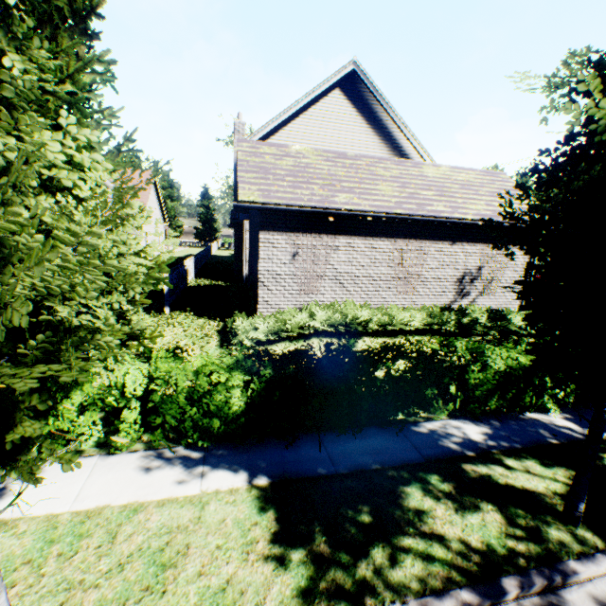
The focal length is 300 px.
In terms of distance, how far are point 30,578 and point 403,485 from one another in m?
5.01

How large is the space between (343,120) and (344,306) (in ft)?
38.8

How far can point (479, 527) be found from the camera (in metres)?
4.33

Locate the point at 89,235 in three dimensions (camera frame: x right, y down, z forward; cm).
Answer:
(-107, -34, 151)

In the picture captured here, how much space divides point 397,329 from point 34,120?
9.19 meters

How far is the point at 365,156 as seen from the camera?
1156 centimetres

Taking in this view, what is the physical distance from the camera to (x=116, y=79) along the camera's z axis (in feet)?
20.9

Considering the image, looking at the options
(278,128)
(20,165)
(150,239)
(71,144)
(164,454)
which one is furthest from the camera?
(150,239)

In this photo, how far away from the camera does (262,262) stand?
9.03 metres

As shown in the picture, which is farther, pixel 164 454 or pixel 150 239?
pixel 150 239

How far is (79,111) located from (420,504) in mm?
8152

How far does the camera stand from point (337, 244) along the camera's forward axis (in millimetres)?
9445

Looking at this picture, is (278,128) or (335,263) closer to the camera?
(335,263)

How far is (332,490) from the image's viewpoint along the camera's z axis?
485 centimetres

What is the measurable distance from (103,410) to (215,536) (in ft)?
11.9

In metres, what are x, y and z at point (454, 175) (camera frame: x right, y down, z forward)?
(6.04, -5.06, 12.04)

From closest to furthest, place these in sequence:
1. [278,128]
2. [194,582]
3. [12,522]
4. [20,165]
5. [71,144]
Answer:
[20,165]
[71,144]
[194,582]
[12,522]
[278,128]

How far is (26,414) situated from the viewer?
2.21 meters

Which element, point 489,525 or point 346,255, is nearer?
point 489,525

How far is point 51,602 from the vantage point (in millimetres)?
3211

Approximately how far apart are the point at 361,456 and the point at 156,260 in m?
6.21

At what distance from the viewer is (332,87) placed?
15.4 m

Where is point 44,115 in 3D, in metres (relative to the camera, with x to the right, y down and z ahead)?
(-4.20, -3.06, 4.93)
